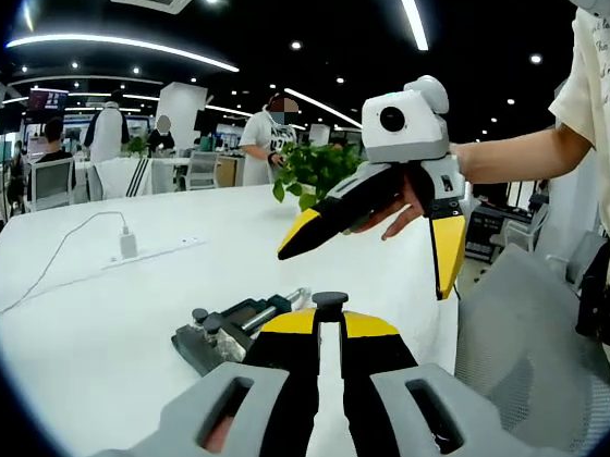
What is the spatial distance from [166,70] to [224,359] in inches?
231.53

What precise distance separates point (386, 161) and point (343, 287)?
0.286 m

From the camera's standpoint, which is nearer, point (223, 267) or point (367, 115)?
point (367, 115)

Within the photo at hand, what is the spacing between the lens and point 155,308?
28.1 cm

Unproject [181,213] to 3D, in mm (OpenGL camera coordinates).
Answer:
(-431, 44, -719)

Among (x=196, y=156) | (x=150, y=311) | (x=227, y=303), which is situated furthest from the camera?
(x=196, y=156)

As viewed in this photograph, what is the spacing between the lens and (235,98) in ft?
16.987

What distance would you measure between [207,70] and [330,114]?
3.168 m

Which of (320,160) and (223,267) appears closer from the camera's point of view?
(223,267)

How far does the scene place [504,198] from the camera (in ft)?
7.565

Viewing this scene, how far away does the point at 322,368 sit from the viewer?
0.780ft

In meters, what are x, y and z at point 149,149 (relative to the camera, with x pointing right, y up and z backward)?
(-2.511, 1.187, -2.910)

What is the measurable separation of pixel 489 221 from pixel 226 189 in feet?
8.958

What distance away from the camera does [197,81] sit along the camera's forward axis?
4.334 m

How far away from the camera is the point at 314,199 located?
76.5cm

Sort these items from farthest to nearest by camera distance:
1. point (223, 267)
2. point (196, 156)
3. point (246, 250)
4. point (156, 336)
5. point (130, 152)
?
point (196, 156) → point (130, 152) → point (246, 250) → point (223, 267) → point (156, 336)

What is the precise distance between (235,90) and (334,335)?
20.849 feet

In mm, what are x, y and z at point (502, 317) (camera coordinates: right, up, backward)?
(279, -137, -222)

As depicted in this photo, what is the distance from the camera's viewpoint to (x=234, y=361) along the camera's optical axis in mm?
193

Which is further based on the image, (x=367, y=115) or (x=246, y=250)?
(x=246, y=250)

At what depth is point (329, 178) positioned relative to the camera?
0.759 m

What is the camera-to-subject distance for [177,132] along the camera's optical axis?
4.397 metres

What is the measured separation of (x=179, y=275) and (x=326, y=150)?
1.962ft
